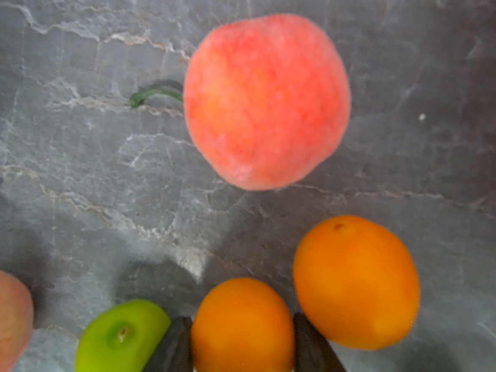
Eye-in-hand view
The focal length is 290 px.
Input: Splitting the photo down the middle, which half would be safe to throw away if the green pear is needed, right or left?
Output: Right.
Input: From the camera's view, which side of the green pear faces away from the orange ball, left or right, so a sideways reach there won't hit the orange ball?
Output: Left.
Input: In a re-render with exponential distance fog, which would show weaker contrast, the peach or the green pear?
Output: The green pear.
